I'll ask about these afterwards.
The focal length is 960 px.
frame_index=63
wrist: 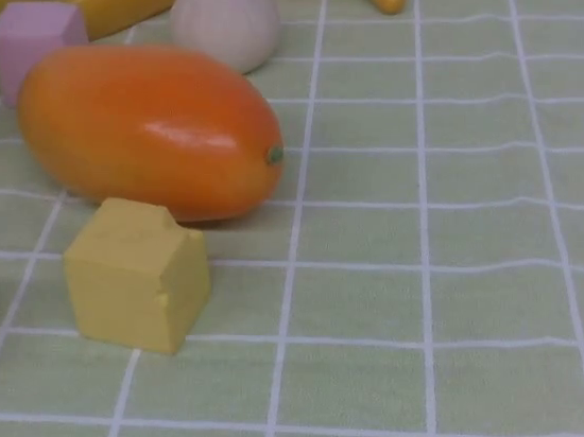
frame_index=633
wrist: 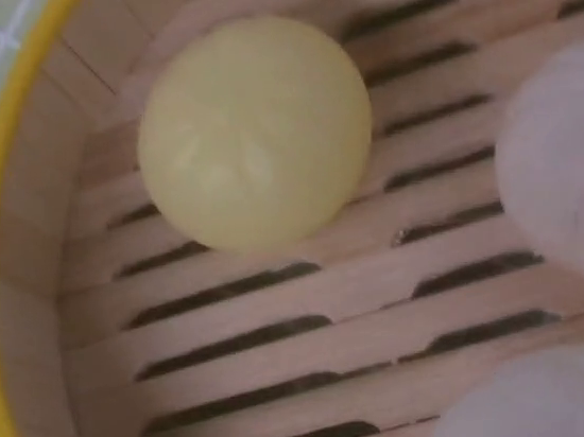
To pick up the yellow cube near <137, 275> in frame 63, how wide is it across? Around 2 in
